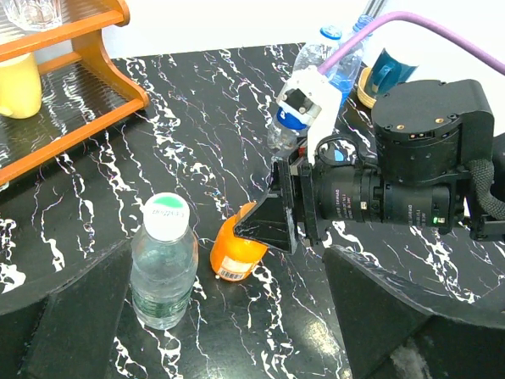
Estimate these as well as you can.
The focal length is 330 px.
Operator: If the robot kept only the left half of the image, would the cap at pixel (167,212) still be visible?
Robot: yes
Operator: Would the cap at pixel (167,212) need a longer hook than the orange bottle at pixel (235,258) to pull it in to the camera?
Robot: no
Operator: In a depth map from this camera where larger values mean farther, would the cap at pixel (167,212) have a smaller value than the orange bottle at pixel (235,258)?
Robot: yes
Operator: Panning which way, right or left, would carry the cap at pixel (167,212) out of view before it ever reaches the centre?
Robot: right
